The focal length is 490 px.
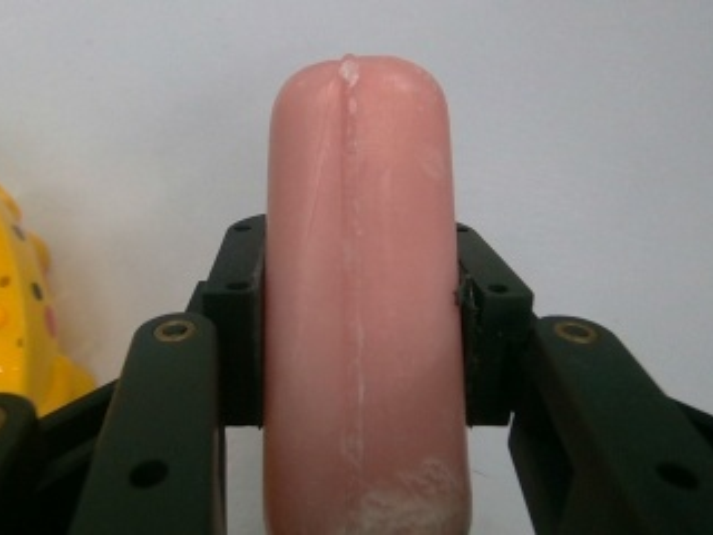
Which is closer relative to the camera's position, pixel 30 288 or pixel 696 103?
pixel 30 288

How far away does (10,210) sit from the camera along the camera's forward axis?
14.8cm

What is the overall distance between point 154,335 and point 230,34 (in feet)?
0.67

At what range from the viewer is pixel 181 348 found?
7.0 centimetres

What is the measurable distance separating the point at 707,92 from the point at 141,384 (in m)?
0.29

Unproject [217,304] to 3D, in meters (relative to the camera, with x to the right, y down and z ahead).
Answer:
(-0.023, 0.006, 0.078)

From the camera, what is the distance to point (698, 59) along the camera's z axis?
252 mm

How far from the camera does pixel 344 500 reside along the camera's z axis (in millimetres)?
69

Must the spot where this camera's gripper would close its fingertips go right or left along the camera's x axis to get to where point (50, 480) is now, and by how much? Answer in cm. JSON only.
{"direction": "left", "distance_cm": 3.4}

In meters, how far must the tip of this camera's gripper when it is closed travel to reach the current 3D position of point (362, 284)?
0.04

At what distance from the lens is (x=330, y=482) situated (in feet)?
0.23

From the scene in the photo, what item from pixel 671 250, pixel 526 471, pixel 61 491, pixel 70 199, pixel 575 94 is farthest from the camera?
pixel 575 94

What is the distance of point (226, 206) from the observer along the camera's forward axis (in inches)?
7.89

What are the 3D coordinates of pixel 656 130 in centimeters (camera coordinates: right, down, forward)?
(13.8, -6.4, 23.5)

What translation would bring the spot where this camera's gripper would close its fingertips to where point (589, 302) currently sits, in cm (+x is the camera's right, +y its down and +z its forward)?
(9.8, 1.8, 9.5)

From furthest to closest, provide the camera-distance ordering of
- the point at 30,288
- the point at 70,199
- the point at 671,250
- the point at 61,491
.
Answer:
1. the point at 671,250
2. the point at 70,199
3. the point at 30,288
4. the point at 61,491

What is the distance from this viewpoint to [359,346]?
7.2cm

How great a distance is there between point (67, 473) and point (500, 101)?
227 millimetres

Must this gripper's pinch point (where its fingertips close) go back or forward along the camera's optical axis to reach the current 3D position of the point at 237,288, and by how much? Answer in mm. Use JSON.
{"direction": "back", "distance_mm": 27}

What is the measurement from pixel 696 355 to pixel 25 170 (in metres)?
0.28

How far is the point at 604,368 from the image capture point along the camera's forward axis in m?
0.07

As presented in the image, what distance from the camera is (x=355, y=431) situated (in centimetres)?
7.1

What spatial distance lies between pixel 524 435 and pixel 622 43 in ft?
0.80

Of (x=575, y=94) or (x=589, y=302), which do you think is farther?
(x=575, y=94)

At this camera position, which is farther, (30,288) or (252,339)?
(30,288)

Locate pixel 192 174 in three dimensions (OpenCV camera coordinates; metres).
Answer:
(-0.071, -0.040, 0.204)

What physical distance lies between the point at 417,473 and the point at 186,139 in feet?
0.60
